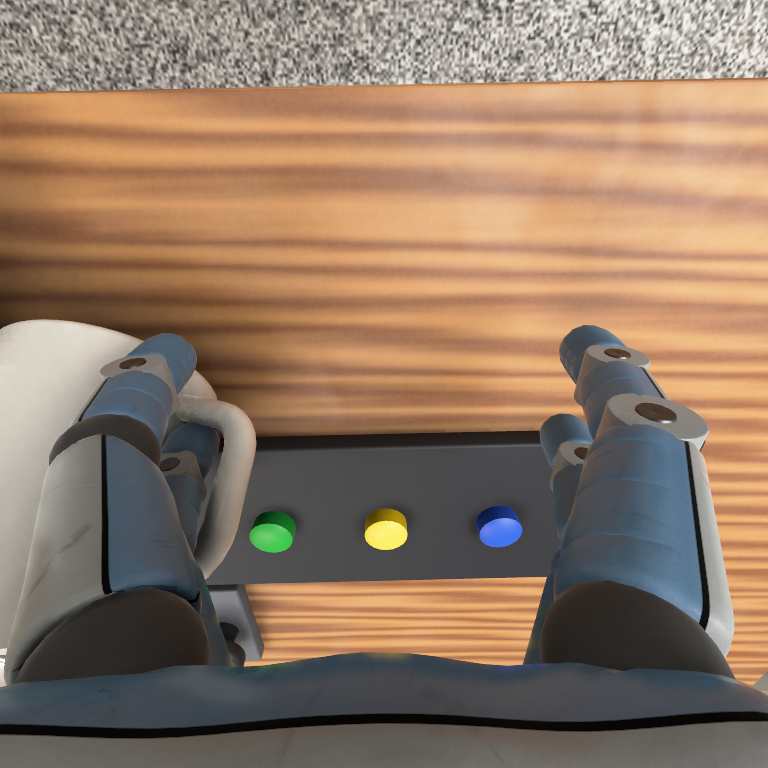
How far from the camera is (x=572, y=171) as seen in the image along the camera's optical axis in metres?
0.147

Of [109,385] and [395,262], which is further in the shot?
[395,262]

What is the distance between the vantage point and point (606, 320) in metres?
0.177

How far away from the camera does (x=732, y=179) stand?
14.9 cm

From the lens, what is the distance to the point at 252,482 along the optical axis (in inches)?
8.10

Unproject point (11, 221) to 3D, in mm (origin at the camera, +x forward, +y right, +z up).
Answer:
(153, -161, 70)

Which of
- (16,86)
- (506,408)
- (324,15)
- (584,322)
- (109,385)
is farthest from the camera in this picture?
(16,86)

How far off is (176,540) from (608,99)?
0.196 meters

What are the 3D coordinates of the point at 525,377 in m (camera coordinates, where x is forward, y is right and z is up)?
(0.192, 0.077, 0.004)

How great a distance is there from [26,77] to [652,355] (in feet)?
3.826

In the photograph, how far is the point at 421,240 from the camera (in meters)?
0.158

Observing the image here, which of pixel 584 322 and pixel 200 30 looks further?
pixel 200 30

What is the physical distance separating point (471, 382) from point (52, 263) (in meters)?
0.208

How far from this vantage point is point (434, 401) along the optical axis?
0.198m

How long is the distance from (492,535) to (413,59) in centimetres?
88.2

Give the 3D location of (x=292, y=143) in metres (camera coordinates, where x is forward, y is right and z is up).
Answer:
(0.141, -0.036, 0.096)

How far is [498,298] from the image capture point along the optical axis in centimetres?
17.1

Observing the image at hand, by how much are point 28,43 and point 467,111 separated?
105.8cm

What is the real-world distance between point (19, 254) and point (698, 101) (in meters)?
0.291

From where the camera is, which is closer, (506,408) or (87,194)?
(87,194)

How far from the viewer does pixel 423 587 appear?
0.912 feet

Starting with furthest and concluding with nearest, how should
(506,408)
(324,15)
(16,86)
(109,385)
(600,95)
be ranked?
1. (16,86)
2. (324,15)
3. (506,408)
4. (600,95)
5. (109,385)

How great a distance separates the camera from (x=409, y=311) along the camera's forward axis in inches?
6.83
